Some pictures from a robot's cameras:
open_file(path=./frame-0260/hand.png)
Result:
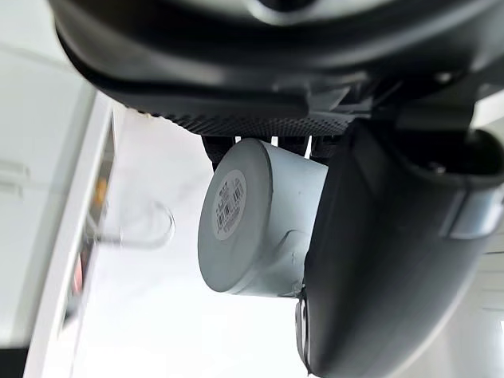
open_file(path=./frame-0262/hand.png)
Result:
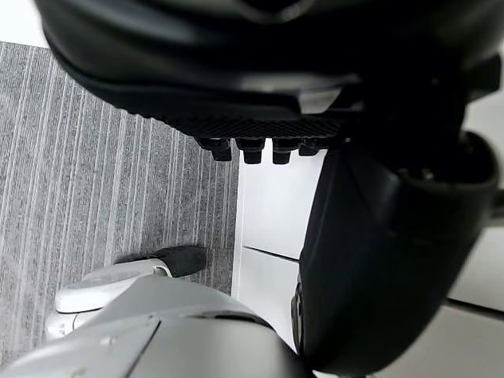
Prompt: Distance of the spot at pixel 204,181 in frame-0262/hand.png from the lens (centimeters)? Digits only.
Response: 58.3

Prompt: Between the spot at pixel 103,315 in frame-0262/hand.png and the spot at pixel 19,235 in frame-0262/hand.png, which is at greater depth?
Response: spot at pixel 19,235 in frame-0262/hand.png

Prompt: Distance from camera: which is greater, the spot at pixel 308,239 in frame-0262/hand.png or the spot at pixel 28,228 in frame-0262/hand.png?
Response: spot at pixel 28,228 in frame-0262/hand.png

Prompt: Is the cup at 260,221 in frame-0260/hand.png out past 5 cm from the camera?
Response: yes

